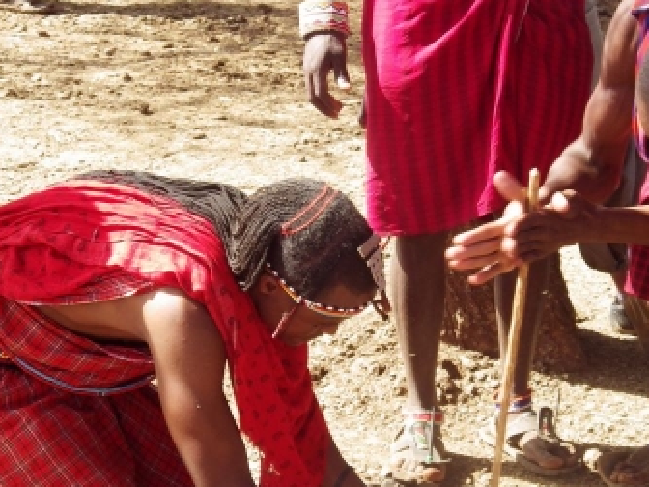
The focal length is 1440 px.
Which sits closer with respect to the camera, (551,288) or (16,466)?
(16,466)

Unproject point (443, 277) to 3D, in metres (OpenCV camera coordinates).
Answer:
(0.28, 0.08, 3.38)

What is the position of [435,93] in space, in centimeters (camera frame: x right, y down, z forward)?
(25, -33, 320)

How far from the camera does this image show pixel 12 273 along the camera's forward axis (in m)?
2.86

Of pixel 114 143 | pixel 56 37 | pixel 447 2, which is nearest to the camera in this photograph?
pixel 447 2

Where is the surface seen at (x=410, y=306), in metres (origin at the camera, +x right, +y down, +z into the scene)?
(0.20, 0.15, 3.36)

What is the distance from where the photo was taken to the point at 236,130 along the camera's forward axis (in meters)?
5.63

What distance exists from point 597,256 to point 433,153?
874mm

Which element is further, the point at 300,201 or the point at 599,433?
the point at 599,433

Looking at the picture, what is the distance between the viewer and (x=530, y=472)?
11.3 feet

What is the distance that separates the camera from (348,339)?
4.08 metres

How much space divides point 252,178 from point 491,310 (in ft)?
4.88

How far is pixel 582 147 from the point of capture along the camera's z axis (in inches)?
118

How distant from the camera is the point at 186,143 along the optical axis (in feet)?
18.1

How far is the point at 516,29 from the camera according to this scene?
10.4 feet

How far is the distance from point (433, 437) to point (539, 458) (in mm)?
258

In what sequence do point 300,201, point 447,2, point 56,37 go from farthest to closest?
point 56,37 → point 447,2 → point 300,201

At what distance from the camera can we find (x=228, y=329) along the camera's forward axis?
2.65 meters

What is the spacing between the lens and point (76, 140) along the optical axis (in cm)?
560

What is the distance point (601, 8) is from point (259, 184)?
2560 millimetres

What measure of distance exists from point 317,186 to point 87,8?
486 centimetres

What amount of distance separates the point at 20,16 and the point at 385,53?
4.30m

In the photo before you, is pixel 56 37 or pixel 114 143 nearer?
pixel 114 143
